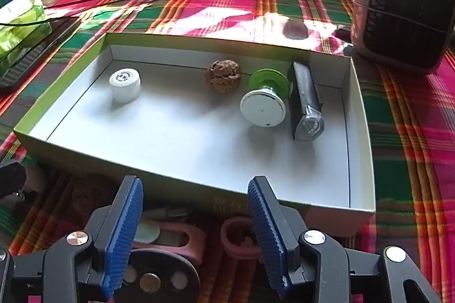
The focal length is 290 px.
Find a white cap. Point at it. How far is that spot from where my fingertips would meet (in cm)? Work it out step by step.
Where the fingertips would meet: at (194, 190), depth ≈ 12.9 cm
White cap: at (124, 85), depth ≈ 23.3 cm
Forward = object depth - fingertip depth = 23.3 - 12.9 = 10.4 cm
Right of the fingertips ≈ -5.8 cm
Down from the fingertips ≈ -5.8 cm
Total distance = √(forward² + right² + down²) = √(10.4² + (-5.8)² + (-5.8)²) = 13.2 cm
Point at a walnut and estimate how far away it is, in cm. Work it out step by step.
Pixel: (223, 76)
Edge pixels: (205, 76), (240, 76)
Size in the image = 240 - 205 = 35 px
Real size ≈ 2.9 cm
Distance = focal length · real size / size in the image = 290 · 2.9 / 35 = 24.0 cm
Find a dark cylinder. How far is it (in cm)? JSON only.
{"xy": [306, 107], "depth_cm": 18.5}
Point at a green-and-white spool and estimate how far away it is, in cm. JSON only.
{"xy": [265, 98], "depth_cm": 19.2}
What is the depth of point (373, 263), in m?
0.07
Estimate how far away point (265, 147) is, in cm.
19.7
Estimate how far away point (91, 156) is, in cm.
15.8
